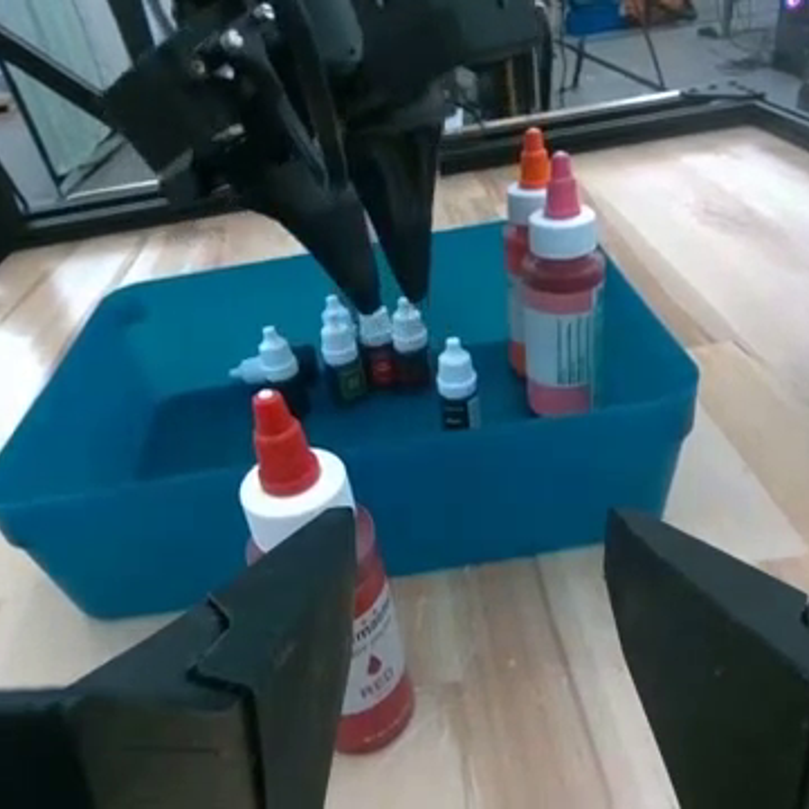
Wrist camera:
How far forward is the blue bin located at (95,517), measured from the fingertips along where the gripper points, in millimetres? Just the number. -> 122
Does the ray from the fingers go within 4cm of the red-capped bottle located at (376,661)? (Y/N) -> N
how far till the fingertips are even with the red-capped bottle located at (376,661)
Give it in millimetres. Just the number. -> 71
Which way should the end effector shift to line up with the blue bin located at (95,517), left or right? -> left
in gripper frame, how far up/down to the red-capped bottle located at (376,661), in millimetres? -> 83 down
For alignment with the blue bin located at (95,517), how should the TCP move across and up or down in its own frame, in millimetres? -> 118 left, 66 down
